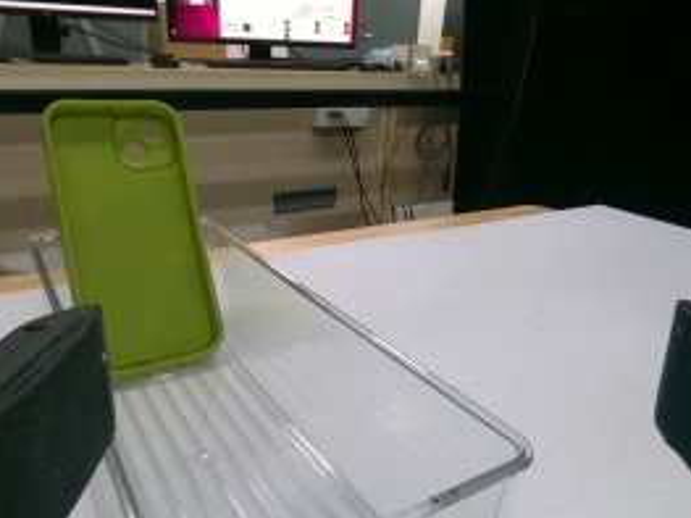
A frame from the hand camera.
Can you tell whether the case is broader than 0.15 m? Reply YES or NO.
Answer:
NO
Looking at this picture, how long is the case?
Answer:
0.155 m
What's the range from the camera to the tray?
Answer:
0.176 m
Calculate the distance from the tray located at (x=450, y=440) to the case located at (x=132, y=237).
Answer:
0.220 m
Say the depth of the case.
Answer:
0.321 m
